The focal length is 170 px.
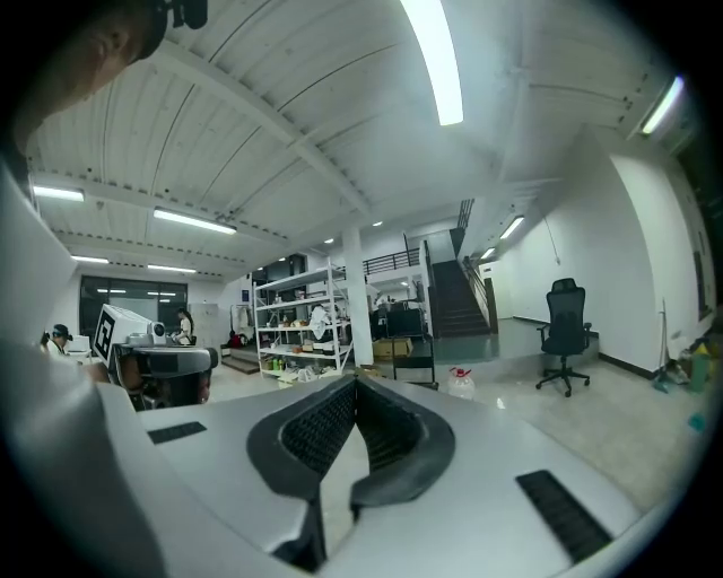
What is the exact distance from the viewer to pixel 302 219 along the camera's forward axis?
286.9 centimetres

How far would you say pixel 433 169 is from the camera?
1.880 metres

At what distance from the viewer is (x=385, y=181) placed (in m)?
2.113

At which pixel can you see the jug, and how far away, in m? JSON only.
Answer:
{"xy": [460, 383], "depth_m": 1.303}

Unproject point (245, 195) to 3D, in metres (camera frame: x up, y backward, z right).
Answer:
(1.359, -1.960, -1.563)

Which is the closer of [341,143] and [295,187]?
[341,143]

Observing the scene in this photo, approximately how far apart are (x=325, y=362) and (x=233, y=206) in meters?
2.987

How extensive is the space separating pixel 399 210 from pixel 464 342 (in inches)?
111.48

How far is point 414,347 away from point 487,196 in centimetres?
316.2

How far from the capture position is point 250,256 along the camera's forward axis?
4.138m

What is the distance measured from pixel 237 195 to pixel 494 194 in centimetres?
375.2

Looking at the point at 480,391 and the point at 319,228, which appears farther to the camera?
the point at 319,228

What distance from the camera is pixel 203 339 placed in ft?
13.821

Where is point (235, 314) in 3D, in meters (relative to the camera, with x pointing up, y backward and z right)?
(-0.784, -5.443, -4.427)

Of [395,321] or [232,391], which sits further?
[395,321]

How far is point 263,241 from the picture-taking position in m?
3.033

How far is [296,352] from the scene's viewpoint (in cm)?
259.6

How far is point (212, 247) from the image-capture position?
3197 mm
